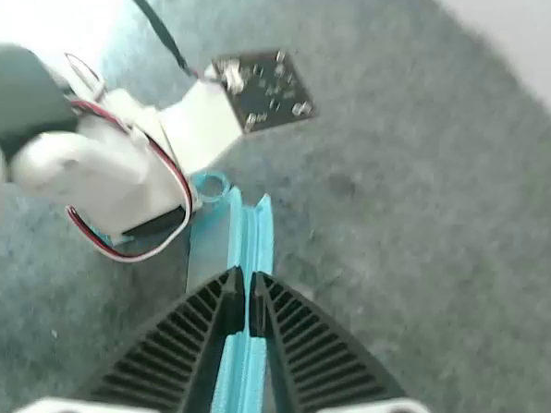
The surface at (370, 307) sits 31.1 cm from the camera.
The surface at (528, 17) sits 37.0 cm from the camera.
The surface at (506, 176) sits 37.5 cm from the camera.
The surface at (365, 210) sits 33.8 cm from the camera.
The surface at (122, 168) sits 16.0 cm from the camera.
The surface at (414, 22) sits 41.7 cm from the camera.
